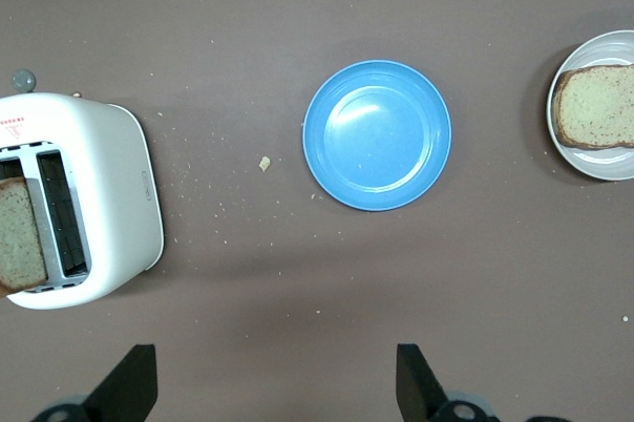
(1) Is the gripper's right side, from the camera's view, the side facing the toaster? Answer in JSON.
Solution: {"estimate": "no"}
(2) If I poke the toaster on its right side, will it slide toward the centre of the photo? Answer in JSON.
Solution: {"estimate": "no"}
